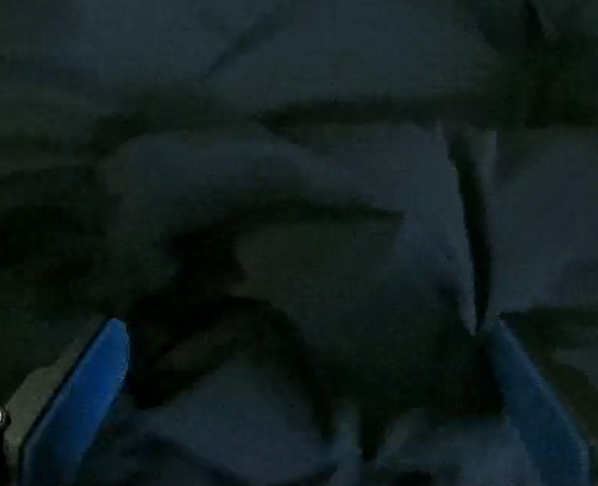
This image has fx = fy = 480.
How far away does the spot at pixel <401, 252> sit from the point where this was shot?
Roughly 12.6 centimeters.
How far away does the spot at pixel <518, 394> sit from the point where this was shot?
Roughly 9.0 centimeters.
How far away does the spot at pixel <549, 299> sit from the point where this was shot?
Roughly 12.8 centimeters.
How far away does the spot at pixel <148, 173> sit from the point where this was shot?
Roughly 14.1 centimeters.
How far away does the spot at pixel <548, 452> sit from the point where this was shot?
Roughly 7.5 centimeters.
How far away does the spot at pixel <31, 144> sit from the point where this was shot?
Roughly 14.8 centimeters.
